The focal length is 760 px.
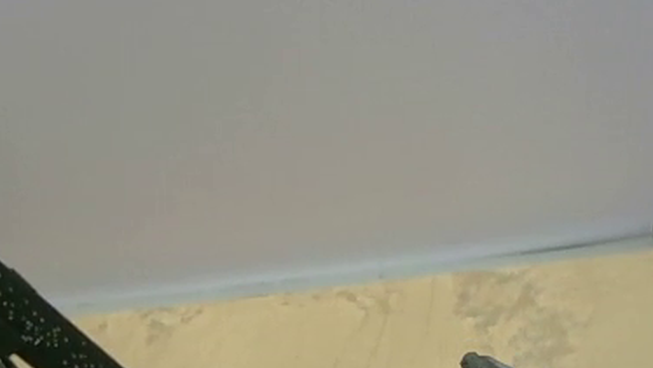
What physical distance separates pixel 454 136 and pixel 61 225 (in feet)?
1.452

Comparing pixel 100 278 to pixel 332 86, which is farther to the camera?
pixel 100 278

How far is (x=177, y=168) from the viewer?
794mm

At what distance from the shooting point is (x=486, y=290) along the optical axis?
2.670 ft

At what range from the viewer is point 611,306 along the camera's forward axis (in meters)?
0.770

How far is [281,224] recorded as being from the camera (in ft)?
2.768

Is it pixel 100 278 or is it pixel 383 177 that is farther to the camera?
pixel 100 278

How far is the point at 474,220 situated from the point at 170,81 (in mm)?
355

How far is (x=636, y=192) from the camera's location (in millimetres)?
819

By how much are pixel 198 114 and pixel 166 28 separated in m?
0.093

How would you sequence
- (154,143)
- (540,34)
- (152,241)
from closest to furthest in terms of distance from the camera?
(540,34)
(154,143)
(152,241)

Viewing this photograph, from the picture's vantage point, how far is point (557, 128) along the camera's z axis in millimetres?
769

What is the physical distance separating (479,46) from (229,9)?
224mm

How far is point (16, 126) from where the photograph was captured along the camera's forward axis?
0.760 m

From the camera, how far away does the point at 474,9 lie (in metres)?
0.694

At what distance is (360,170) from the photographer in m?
0.798

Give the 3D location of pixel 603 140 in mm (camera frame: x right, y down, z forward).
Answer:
(264, -39, 779)

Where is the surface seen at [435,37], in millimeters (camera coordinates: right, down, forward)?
(93, -127, 708)

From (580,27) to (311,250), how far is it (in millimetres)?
355

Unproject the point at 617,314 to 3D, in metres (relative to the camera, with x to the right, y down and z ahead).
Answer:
(0.280, 0.129, 0.761)

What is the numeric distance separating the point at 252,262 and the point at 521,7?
0.394m

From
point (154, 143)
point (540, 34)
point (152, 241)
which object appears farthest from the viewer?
point (152, 241)
